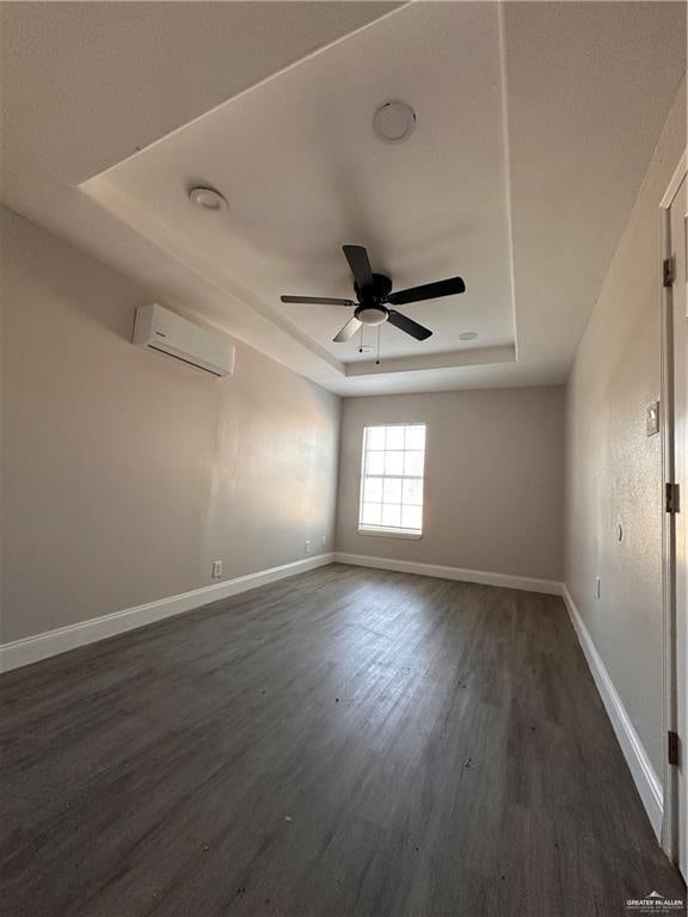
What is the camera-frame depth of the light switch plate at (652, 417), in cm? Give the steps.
Edges: (652, 403), (652, 436)
True size across the line of sight ~ 12.5 cm
Apparent size = 436 - 403 = 33 px
Focal length ~ 370 px
Depth = focal length * true size / apparent size = 370 * 12.5 / 33 = 140.2 cm
